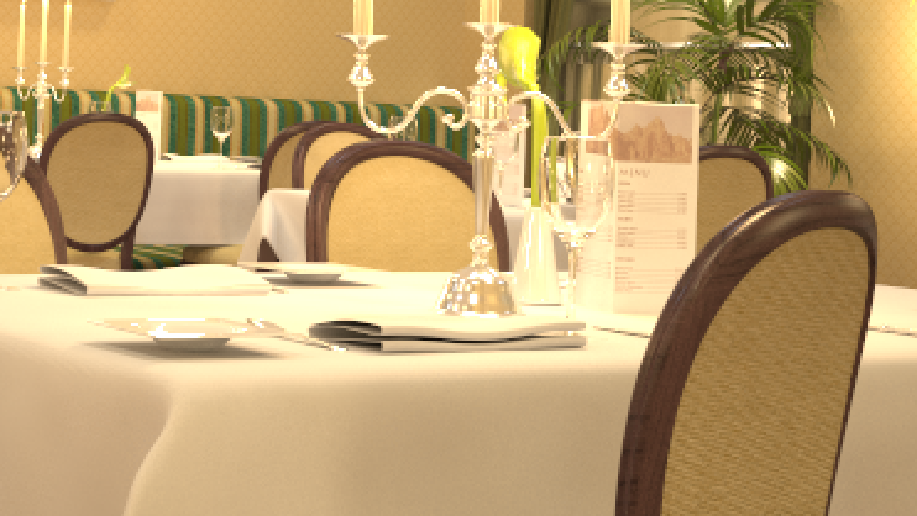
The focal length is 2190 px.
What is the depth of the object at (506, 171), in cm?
575.3
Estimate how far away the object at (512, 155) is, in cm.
605.2
